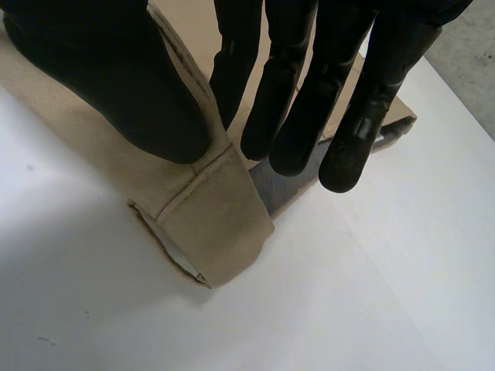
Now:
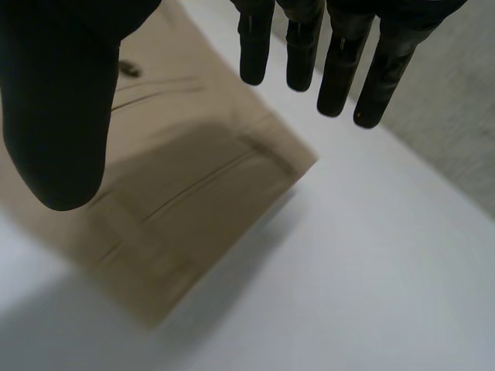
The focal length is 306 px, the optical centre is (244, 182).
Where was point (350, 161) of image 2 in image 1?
[424, 135]
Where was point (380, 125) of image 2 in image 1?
[465, 108]
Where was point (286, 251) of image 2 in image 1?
[352, 194]
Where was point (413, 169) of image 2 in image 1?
[488, 158]
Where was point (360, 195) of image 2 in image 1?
[426, 168]
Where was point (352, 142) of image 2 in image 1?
[430, 118]
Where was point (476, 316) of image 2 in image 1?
out of view
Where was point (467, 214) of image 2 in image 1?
out of view
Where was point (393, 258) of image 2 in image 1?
[444, 228]
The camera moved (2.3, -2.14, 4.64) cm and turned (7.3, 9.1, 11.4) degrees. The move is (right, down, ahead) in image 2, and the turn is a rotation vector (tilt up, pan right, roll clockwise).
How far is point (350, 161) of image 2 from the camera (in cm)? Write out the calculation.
Same point in image 1: (424, 135)
Lens distortion: small
Without the rotation = (424, 135) rotated by (-7.3, -9.1, -11.4) degrees = (354, 149)
Disparity in y = 149 - 161 = -12 px
Pixels from centre = 149 - 182 = -33 px
Depth = (focal length * move down - pixels from centre * move ahead) / disparity = (306 * (-2.14) - (-33) * 4.64) / (-12) = (-654.84 - (-153.12)) / (-12) = -501.72 / (-12) = 41.8 cm
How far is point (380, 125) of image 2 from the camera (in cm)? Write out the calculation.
Same point in image 1: (465, 108)
Lens distortion: small
Without the rotation = (465, 108) rotated by (-7.3, -9.1, -11.4) degrees = (381, 120)
Disparity in y = 120 - 125 = -5 px, too small to triangulate
Estimated depth ~ 63.3 cm
